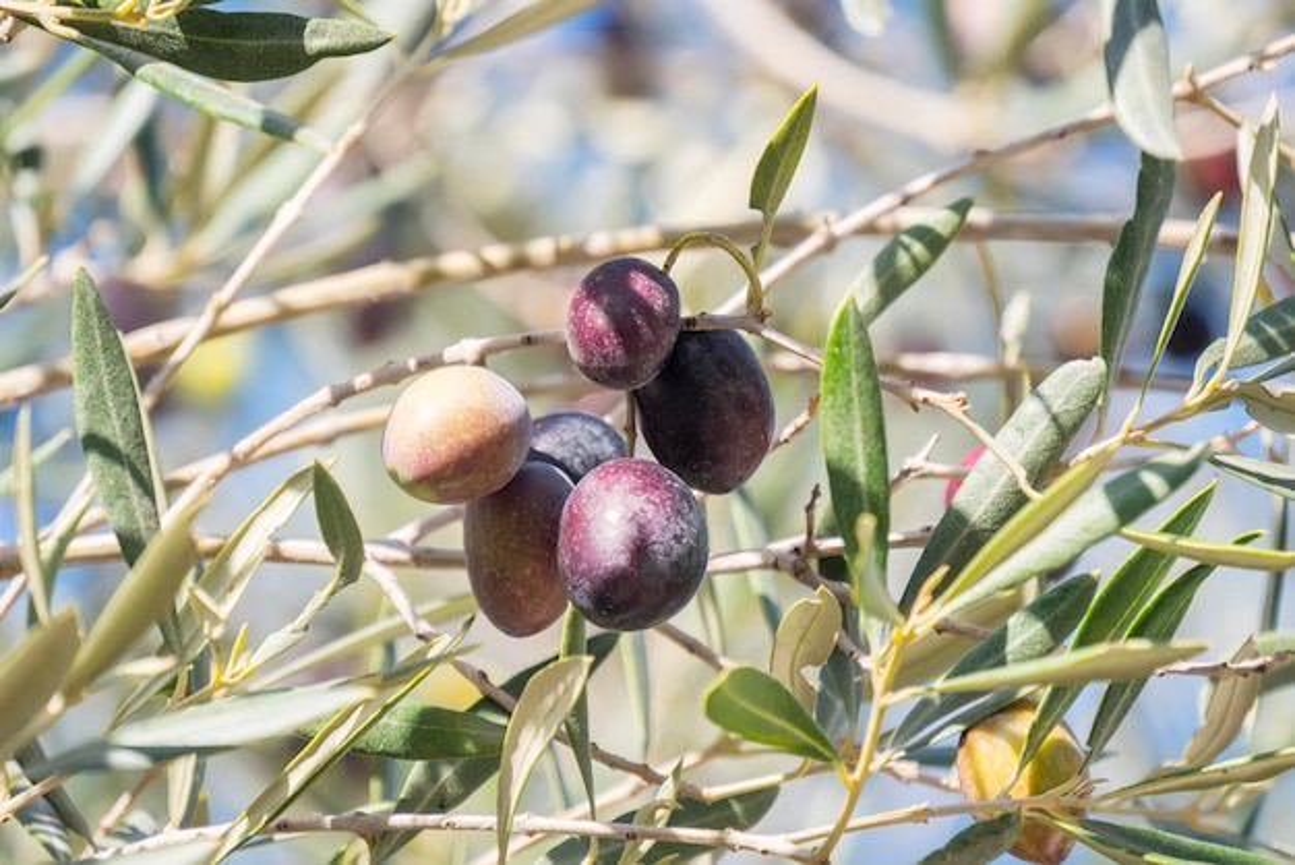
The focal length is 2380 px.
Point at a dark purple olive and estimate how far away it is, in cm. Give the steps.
Position in the image: (631, 545)
Endpoints: (625, 630), (638, 460)
Size in pixels = √((638 − 625)² + (630 − 460)²) = 170 px
Real size ≈ 2.3 cm
Distance = focal length × real size / size in pixels = 2380 × 2.3 / 170 = 32.2 cm
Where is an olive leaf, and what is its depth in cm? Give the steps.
Position in the image: (236, 42)
Endpoints: (67, 25), (394, 38)
Size in pixels = √((394 − 67)² + (38 − 25)²) = 327 px
Real size ≈ 4.3 cm
Distance = focal length × real size / size in pixels = 2380 × 4.3 / 327 = 31.3 cm
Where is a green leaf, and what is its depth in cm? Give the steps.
Position in the image: (205, 727)
Endpoints: (32, 772), (371, 690)
Size in pixels = √((371 − 32)² + (772 − 690)²) = 349 px
Real size ≈ 3.9 cm
Distance = focal length × real size / size in pixels = 2380 × 3.9 / 349 = 26.6 cm
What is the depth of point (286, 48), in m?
0.314
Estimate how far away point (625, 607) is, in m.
0.315
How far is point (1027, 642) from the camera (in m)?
0.304
